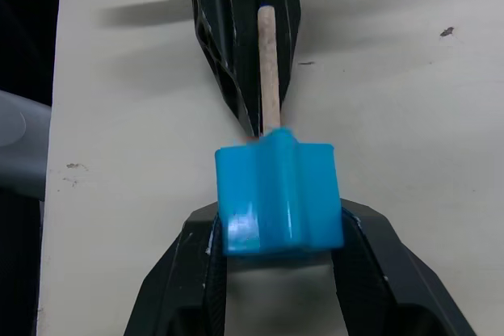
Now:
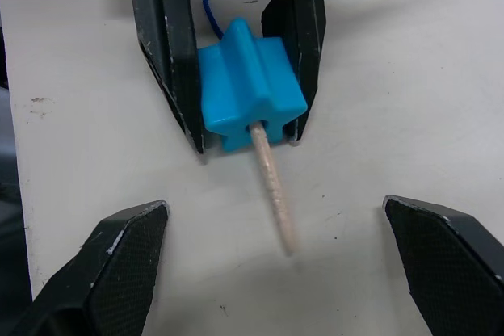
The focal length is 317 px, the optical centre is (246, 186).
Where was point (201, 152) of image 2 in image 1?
moved
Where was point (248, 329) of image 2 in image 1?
out of view
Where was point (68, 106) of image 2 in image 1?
[100, 174]
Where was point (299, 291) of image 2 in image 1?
out of view
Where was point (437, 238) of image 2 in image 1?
on the gripper
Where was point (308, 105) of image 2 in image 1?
moved
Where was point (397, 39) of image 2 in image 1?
[478, 113]
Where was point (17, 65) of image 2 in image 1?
[60, 127]
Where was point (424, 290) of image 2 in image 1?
on the gripper
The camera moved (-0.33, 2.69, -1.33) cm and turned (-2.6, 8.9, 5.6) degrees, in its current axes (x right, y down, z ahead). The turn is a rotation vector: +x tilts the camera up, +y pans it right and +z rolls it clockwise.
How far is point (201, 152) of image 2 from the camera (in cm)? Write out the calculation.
Same point in image 1: it moved, so can't triangulate
Depth by eye ~ 10.5 cm
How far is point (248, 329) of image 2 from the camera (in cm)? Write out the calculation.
Same point in image 1: out of view, so can't triangulate
Depth by eye ~ 9.6 cm
